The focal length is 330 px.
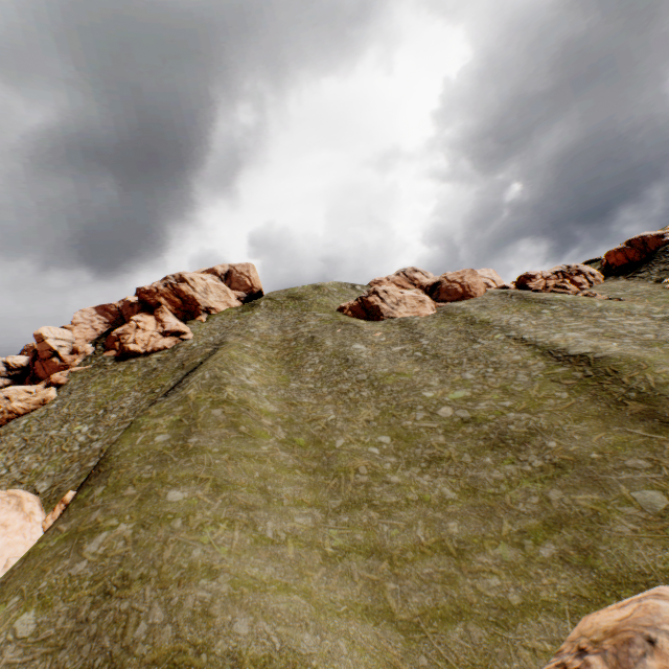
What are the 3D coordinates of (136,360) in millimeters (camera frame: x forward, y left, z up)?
(55656, 32959, -4261)

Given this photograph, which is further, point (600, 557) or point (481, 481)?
point (481, 481)

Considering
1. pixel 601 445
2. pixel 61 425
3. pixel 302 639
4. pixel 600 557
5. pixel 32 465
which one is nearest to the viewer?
pixel 302 639

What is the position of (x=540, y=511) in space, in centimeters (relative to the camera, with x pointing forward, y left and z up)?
(1688, -1042, -894)

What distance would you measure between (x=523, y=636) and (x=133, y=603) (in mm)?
14963

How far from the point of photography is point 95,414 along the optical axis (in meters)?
42.4

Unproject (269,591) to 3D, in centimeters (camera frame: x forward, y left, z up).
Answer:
(1355, 265, -1039)

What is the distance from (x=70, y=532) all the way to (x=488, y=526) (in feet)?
73.0

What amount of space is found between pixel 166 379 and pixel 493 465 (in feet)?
139

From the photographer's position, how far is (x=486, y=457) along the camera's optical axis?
21.5m

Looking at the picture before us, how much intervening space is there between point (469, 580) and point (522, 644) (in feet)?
9.06

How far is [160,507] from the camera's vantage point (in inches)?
728

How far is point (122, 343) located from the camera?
58.9 metres

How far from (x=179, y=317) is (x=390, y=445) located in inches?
2178

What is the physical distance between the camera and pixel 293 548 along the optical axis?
1639 cm

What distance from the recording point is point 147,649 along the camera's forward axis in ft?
38.3

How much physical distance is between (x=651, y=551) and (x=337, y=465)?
1615 centimetres

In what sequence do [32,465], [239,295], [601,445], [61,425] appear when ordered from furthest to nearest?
[239,295]
[61,425]
[32,465]
[601,445]

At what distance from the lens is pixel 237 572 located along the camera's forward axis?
14.4m

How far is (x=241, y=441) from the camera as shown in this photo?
25266mm

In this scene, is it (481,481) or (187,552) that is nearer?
(187,552)

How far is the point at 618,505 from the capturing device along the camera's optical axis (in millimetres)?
15844

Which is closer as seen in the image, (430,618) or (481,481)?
(430,618)
